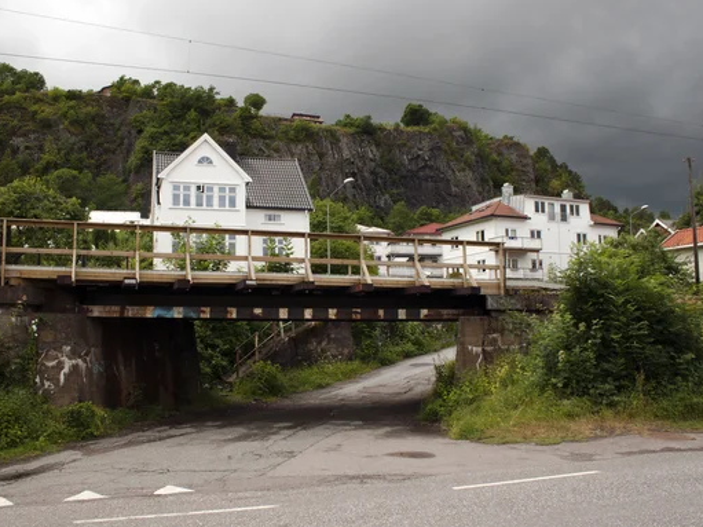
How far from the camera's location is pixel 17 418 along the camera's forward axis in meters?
14.3

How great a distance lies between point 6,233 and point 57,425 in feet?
15.9

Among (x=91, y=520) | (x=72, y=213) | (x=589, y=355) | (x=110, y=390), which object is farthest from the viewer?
(x=72, y=213)

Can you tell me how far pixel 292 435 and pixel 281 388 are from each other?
14.7 metres

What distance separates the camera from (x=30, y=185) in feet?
145

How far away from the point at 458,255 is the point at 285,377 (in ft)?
140

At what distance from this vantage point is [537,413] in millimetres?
15086

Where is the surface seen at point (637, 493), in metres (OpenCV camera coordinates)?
(3.24, 2.60, 8.12)

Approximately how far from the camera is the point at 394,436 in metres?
16.1

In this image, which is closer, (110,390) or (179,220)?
(110,390)

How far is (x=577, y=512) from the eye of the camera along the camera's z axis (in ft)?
23.7

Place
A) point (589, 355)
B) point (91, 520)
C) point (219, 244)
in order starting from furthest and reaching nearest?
point (219, 244)
point (589, 355)
point (91, 520)

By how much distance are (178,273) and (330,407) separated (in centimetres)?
957

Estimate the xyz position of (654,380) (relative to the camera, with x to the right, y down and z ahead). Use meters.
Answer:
(6.47, 2.50, 15.37)

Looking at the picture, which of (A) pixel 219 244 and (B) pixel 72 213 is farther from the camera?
(B) pixel 72 213

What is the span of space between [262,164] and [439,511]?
51.8 m

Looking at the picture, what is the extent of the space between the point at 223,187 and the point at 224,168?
1.38 metres

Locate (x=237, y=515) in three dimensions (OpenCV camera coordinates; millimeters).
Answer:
(-1219, 2687, 7511)

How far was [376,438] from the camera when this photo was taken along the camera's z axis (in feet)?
52.3

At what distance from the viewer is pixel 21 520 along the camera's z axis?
298 inches

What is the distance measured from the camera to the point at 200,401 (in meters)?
25.3

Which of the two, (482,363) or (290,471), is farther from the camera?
(482,363)

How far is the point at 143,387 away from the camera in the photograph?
21328mm
